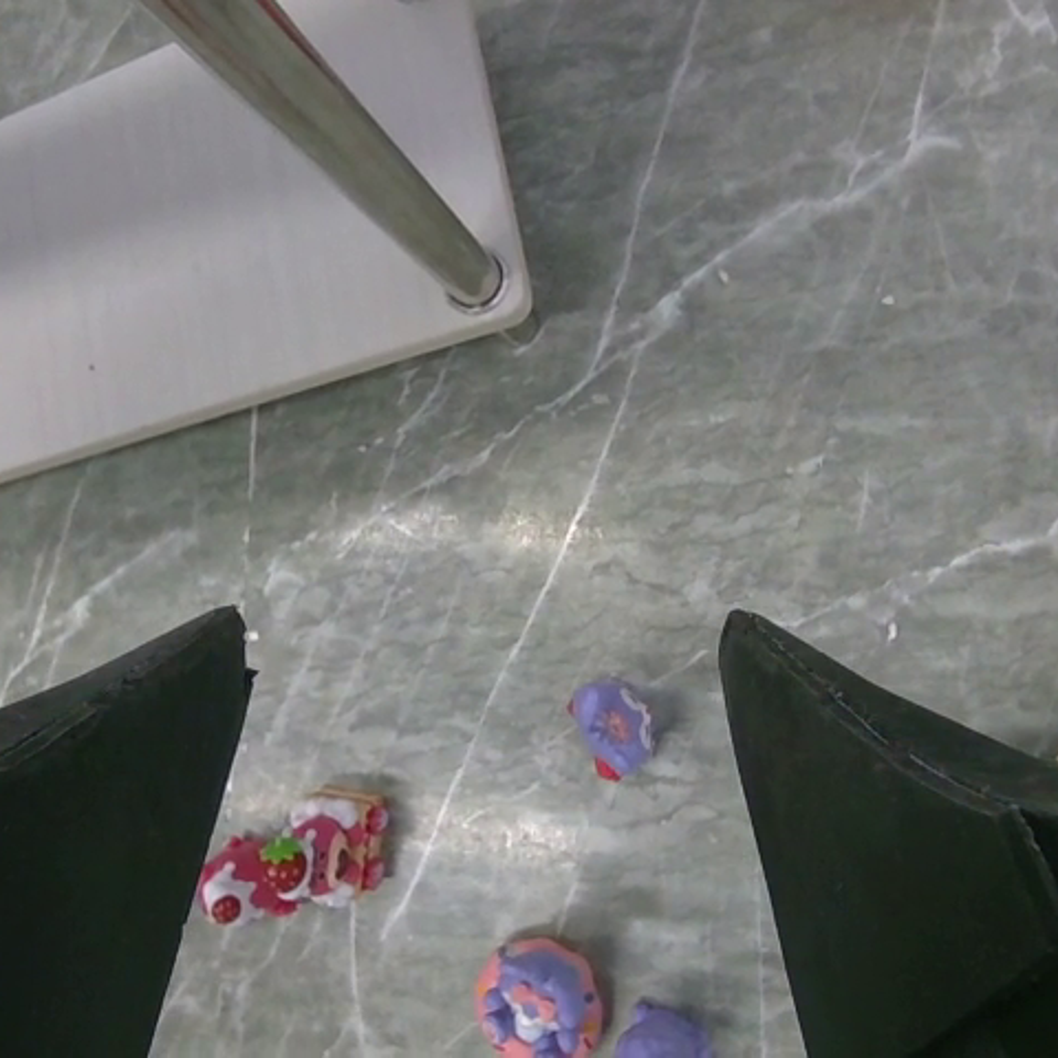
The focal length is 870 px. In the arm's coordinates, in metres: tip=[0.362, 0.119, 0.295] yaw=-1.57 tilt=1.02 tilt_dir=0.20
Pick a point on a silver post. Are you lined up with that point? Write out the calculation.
Silver post: pixel (247, 42)
Spot straight below the gripper: (685, 624)
Error right in the image ≈ -0.069 m
Error up in the image ≈ 0.140 m
Image right, in the arm's axes = (cos(yaw), sin(yaw)) = (cos(-1.57), sin(-1.57)) = (0.001, -1.000)
Image up, in the arm's axes = (-sin(yaw), cos(yaw)) = (1.000, 0.001)
Move = error right · image right + error up · image up = -0.069 · (0.001, -1.000) + 0.140 · (1.000, 0.001) = (0.140, 0.069) m
Target = tip + move = (0.362, 0.119) + (0.140, 0.069) = (0.502, 0.188) m
Distance to move = √(0.140² + 0.069²) = 0.156 m
Lined up (within 0.02 m)? 0.156 ≥ 0.02, so no
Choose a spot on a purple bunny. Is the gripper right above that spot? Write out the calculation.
Purple bunny: pixel (611, 715)
Spot straight below the gripper: (685, 624)
Error right in the image ≈ -0.024 m
Error up in the image ≈ -0.037 m
Image right, in the arm's axes = (cos(yaw), sin(yaw)) = (cos(-1.57), sin(-1.57)) = (0.001, -1.000)
Image up, in the arm's axes = (-sin(yaw), cos(yaw)) = (1.000, 0.001)
Move = error right · image right + error up · image up = -0.024 · (0.001, -1.000) + (-0.037) · (1.000, 0.001) = (-0.037, 0.024) m
Target = tip + move = (0.362, 0.119) + (-0.037, 0.024) = (0.325, 0.143) m
Distance to move = √((-0.037)² + 0.024²) = 0.044 m
Lined up (within 0.02 m)? 0.044 ≥ 0.02, so no
